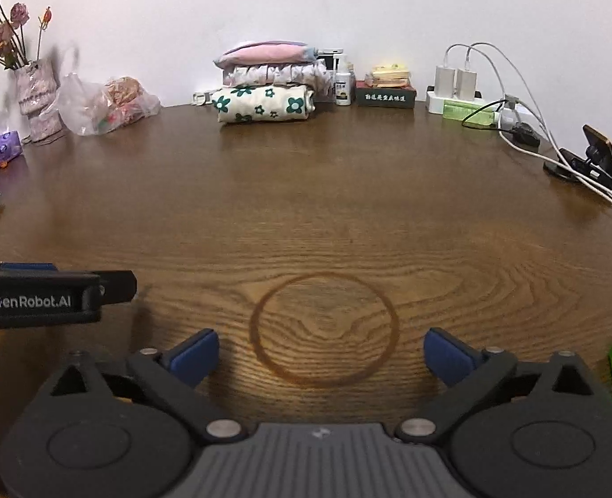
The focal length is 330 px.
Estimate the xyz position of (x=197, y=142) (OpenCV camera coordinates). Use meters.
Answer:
(-0.152, -0.147, 0.429)

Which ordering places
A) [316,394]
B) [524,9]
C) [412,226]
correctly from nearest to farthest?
[316,394]
[412,226]
[524,9]

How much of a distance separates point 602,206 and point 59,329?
51.3cm

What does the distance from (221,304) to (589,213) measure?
0.353 metres

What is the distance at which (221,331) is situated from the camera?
0.560 ft

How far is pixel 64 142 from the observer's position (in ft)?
1.920

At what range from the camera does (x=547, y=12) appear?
40.5 cm

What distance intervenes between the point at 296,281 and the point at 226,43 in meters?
0.638

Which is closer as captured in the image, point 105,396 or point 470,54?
point 105,396

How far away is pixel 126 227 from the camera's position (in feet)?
0.860

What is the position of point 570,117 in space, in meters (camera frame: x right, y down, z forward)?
(0.583, -0.298, 0.521)

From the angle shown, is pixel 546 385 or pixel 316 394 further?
pixel 316 394

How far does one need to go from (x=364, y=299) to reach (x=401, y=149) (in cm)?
24.9

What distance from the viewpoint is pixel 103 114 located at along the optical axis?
22.11 inches

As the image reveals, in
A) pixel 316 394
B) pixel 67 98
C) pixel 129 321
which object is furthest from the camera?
pixel 67 98

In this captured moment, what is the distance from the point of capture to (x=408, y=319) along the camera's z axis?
17.0cm

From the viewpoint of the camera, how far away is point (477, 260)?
0.672ft

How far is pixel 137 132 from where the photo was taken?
1.733ft

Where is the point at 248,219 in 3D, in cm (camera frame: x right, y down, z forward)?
(-4.6, -2.3, 25.9)

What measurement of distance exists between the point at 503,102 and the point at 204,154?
1.499 feet

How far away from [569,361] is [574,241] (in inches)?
8.50

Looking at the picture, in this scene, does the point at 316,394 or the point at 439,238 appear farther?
the point at 439,238

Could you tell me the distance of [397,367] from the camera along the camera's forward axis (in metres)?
0.147
